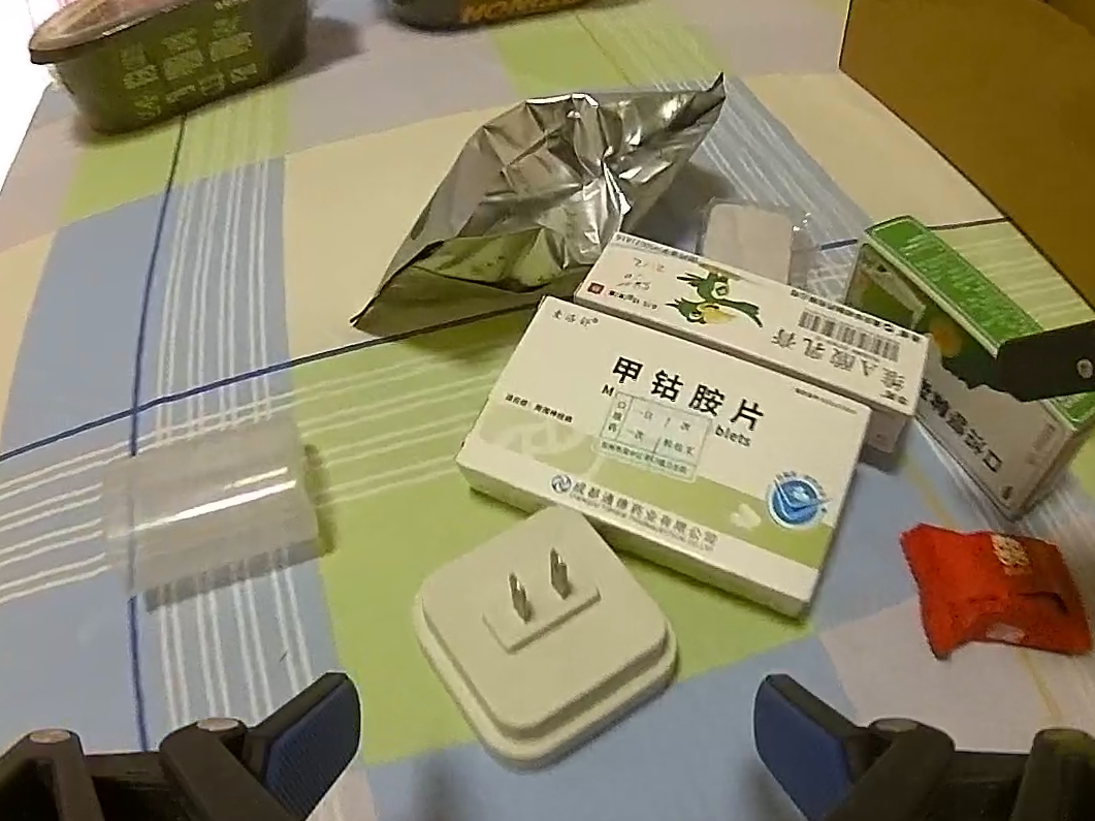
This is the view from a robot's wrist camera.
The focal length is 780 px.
If you extend the line from the white plug adapter through the red packet at [995, 591] beyond the red packet at [995, 591], does it keep heading left or right horizontally? Answer: Right.
From the camera's view, to catch the white plug adapter before it topples sideways into the red packet at [995, 591], put the support on its left or right side? Answer: Right.
